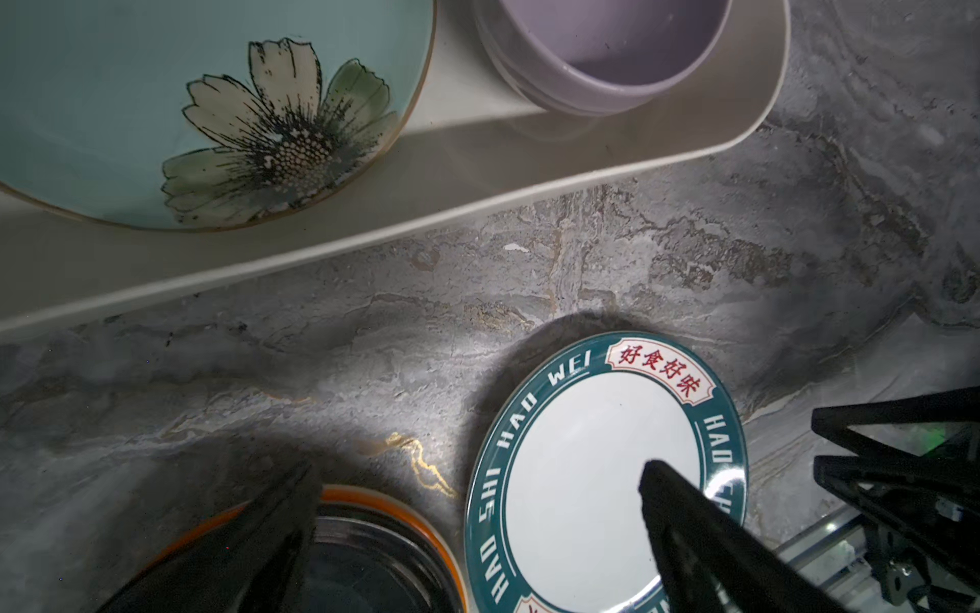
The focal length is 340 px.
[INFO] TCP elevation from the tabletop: 9.0 cm
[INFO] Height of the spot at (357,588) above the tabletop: 2.4 cm
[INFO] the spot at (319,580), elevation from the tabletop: 2.6 cm
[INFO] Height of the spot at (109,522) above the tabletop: 0.0 cm
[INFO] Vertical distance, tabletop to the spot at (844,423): 4.2 cm
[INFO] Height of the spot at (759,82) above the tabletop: 7.5 cm
